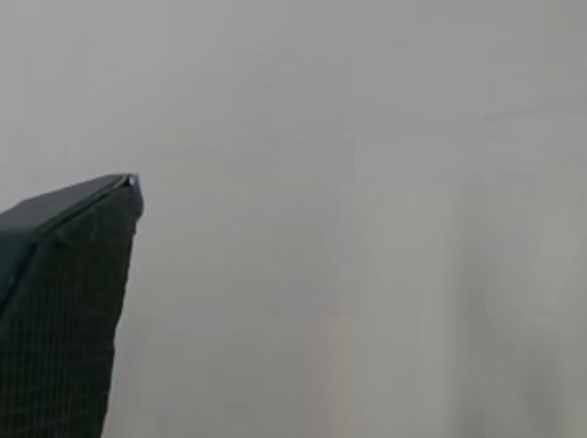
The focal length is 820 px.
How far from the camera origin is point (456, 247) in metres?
0.215

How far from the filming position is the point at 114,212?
0.315 feet

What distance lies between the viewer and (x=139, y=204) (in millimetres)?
105

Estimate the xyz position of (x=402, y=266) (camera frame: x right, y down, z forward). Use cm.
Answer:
(2.9, 1.2, 21.2)

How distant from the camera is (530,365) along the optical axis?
184mm

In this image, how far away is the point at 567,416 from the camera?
0.568 feet

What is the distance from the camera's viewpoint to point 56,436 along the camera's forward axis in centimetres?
7.8

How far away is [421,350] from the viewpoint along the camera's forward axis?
7.59 inches

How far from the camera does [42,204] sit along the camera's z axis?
0.089 metres

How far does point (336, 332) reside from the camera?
19.9cm
